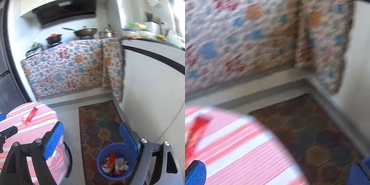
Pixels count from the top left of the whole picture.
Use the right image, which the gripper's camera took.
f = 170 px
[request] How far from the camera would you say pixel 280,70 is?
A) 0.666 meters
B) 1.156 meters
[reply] B)
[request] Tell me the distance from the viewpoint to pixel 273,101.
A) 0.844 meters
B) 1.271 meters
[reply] B)
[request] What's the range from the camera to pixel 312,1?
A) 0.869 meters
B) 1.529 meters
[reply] A)
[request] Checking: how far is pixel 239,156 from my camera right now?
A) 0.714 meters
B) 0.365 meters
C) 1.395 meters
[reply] B)
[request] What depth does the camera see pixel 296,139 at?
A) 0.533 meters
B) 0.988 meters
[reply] B)
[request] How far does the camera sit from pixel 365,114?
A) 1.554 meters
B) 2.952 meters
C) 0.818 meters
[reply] C)
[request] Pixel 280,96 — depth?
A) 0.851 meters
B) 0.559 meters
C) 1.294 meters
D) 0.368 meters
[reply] C)
